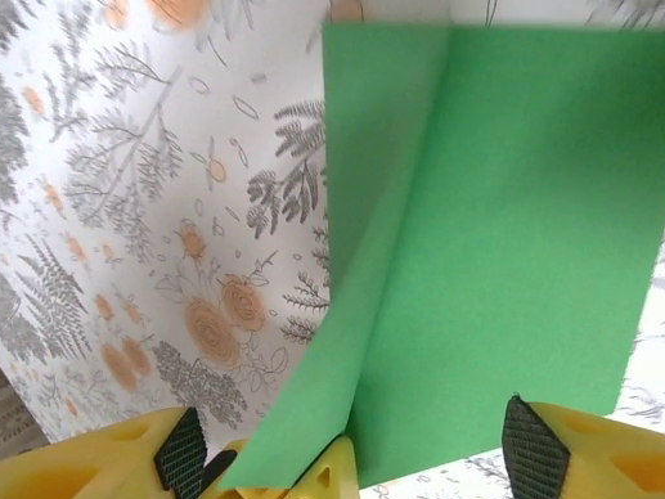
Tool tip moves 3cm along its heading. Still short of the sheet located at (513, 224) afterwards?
Yes.
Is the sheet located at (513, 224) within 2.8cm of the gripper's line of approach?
No.
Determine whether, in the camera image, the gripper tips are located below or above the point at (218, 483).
Above.
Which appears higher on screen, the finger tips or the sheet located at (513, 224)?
The sheet located at (513, 224).
